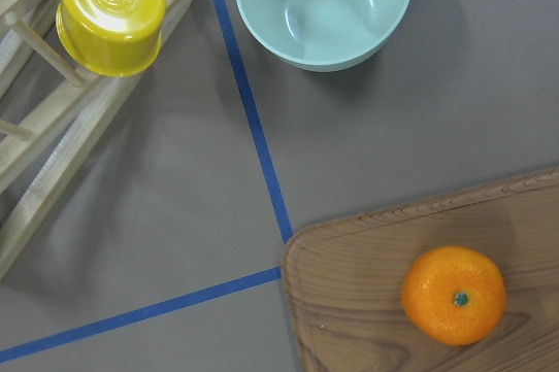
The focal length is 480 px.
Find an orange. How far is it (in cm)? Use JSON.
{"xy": [452, 289], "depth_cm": 27.4}
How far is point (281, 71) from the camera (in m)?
0.316
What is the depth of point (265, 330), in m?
0.304
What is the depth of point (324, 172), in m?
0.311
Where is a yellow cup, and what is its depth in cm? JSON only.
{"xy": [108, 21], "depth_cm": 21.7}
